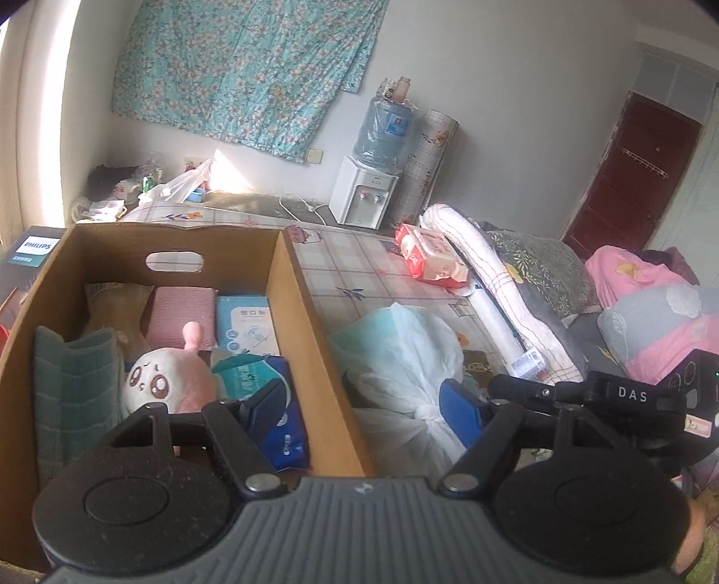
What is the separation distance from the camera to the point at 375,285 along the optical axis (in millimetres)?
605

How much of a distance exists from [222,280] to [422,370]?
11.22 inches

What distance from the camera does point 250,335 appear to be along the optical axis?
0.382 meters

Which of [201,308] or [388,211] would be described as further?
[388,211]

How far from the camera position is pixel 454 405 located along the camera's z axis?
0.383ft

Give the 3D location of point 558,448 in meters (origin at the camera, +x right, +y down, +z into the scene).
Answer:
(0.047, 0.035, 0.066)

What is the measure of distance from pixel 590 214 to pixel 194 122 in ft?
10.599

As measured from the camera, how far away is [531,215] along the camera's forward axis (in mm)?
2579

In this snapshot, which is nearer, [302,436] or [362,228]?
[302,436]

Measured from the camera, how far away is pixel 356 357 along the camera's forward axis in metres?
0.343

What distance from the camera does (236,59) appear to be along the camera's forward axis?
52.81 inches

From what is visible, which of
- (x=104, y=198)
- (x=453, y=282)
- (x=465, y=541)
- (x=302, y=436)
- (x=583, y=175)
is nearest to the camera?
(x=465, y=541)

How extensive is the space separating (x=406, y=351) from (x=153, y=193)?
5.263 feet

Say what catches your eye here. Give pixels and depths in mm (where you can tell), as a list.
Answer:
- water dispenser (366, 192)
- blue wipes pack (283, 430)
- red tissue pack (427, 256): 645 mm
- green towel (77, 386)
- checked bedsheet (349, 270): 617 mm
- cardboard box (297, 314): 331 mm

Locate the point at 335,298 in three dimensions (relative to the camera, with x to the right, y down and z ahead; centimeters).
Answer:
(-4.4, -1.1, 53.8)

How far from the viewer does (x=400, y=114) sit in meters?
1.574

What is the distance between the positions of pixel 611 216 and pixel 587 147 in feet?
2.143

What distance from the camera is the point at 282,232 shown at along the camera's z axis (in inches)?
16.23
